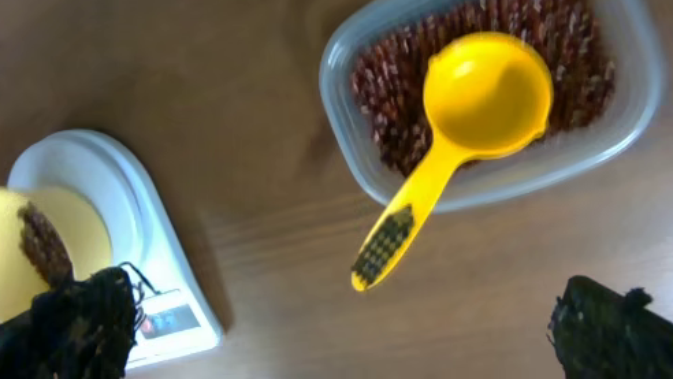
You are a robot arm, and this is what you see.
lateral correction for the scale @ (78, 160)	left
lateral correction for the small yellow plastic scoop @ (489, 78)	right
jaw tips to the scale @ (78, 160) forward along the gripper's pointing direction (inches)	10
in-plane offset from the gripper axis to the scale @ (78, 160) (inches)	9 left; 4 down
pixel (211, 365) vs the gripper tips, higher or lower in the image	lower
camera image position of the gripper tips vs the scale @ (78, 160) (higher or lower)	lower
